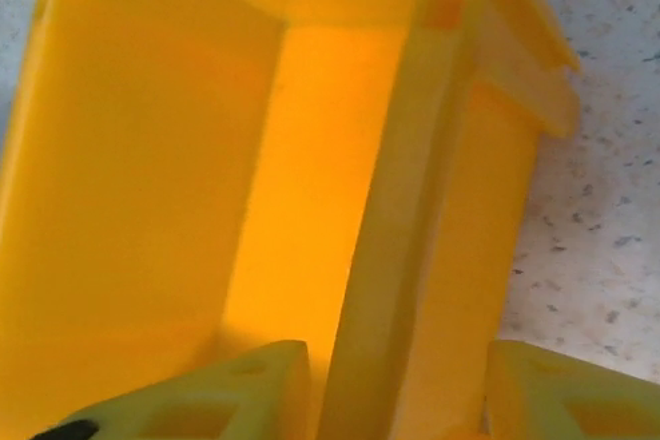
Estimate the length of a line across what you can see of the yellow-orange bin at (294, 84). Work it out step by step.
True size ≈ 13.3 cm
Edges: (10, 121), (528, 178)
Apparent size = √((528 - 10)² + (178 - 121)²) = 521 px
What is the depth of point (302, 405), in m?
0.087
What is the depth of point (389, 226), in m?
0.071
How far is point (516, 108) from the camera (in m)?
0.107
